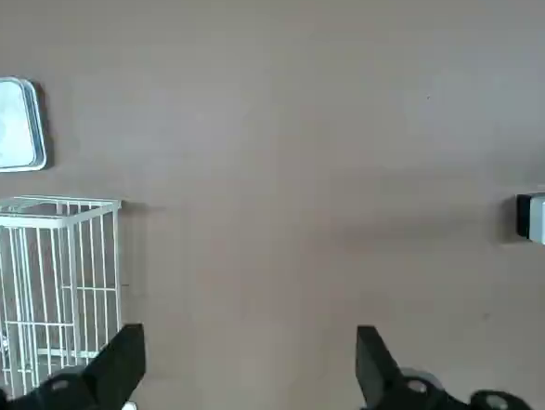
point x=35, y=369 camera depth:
652 mm
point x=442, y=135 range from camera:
593 mm
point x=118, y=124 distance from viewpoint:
607 mm
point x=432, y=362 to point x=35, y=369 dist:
730 mm
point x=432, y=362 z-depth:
647 mm
